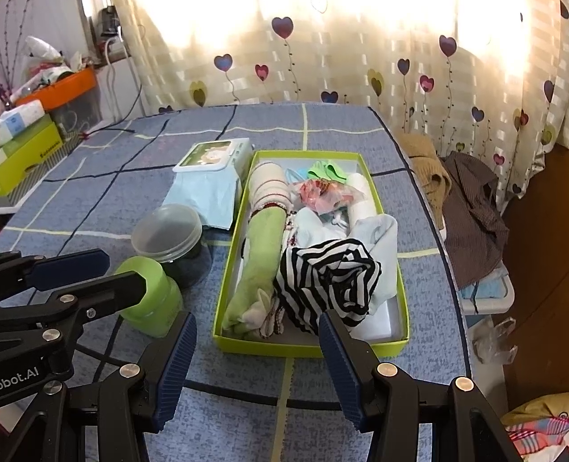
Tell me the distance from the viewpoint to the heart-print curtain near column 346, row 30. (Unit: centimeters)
about 54.8 cm

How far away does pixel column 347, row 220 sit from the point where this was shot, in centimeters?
about 30.8 cm

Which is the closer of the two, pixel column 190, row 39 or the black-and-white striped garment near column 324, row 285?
the black-and-white striped garment near column 324, row 285

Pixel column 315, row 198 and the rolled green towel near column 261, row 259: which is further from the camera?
pixel column 315, row 198

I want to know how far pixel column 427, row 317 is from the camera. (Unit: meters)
about 0.228 m

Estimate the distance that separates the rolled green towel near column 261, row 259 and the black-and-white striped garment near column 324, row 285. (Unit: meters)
about 0.053 m

